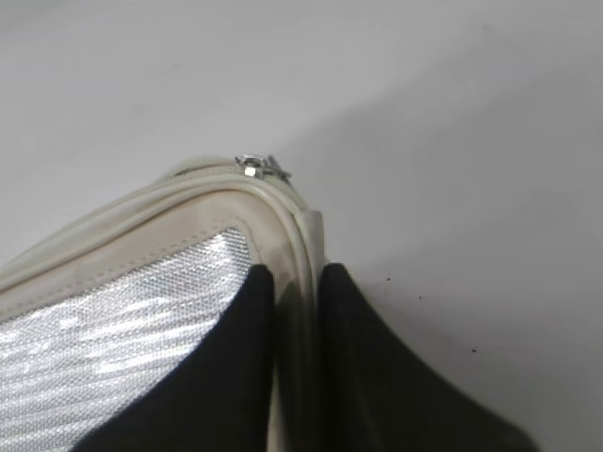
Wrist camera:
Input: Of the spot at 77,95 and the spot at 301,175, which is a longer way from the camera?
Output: The spot at 77,95 is the farther one.
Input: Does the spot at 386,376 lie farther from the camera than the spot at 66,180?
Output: no
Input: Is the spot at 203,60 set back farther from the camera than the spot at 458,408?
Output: yes
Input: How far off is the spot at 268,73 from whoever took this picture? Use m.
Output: Close to 0.348 m.
